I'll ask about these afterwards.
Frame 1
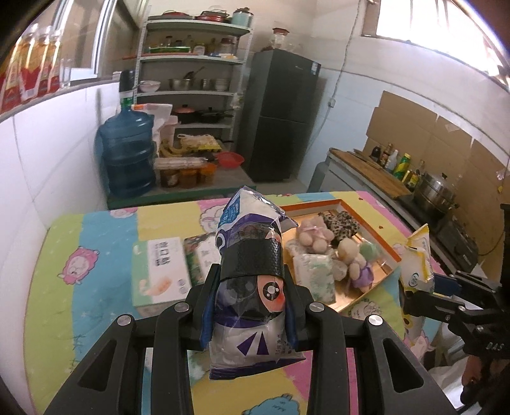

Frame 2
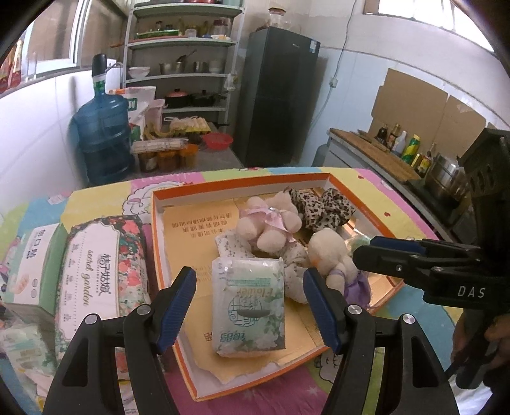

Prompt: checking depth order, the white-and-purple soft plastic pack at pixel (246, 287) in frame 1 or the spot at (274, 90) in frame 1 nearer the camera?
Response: the white-and-purple soft plastic pack at pixel (246, 287) in frame 1

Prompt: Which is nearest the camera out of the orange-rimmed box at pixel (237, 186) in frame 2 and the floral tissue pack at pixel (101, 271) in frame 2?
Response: the floral tissue pack

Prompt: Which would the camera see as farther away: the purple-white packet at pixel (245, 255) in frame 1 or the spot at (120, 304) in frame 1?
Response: the spot at (120, 304) in frame 1

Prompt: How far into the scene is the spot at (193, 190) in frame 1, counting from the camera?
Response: about 95.8 cm

